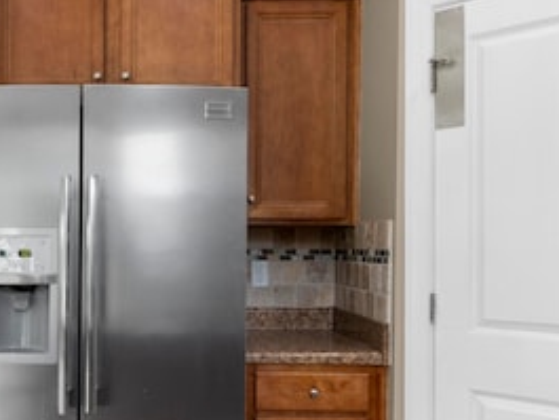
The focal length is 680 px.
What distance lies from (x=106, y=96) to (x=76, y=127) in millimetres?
142

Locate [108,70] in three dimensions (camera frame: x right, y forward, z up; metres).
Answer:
(-0.66, 2.56, 0.53)

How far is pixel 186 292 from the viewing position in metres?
2.21

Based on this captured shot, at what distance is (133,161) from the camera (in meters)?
2.20

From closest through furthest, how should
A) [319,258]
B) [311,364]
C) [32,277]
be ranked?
[32,277], [311,364], [319,258]

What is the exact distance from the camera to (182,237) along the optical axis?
2223mm

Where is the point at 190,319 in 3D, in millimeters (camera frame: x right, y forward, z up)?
(-293, 2211, -359)

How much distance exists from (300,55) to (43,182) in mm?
1227

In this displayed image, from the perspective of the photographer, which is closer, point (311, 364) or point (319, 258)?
point (311, 364)

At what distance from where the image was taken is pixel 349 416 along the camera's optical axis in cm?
248

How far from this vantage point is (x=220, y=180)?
227 centimetres

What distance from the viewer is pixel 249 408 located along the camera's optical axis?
2427 mm

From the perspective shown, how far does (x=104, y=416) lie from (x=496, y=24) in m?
1.73

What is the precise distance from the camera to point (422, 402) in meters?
2.37

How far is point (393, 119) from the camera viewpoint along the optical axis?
8.28 feet

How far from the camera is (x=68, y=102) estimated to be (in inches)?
85.0

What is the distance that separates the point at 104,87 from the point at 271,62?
85 centimetres

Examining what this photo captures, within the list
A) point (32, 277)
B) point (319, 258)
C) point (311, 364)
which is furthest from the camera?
point (319, 258)

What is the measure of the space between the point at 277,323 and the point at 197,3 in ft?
4.62

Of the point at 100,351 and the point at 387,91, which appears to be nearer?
the point at 100,351

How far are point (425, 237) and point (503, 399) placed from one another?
552 mm

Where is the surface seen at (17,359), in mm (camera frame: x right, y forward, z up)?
(-844, 2083, -486)

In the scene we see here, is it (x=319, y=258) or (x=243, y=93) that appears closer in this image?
(x=243, y=93)
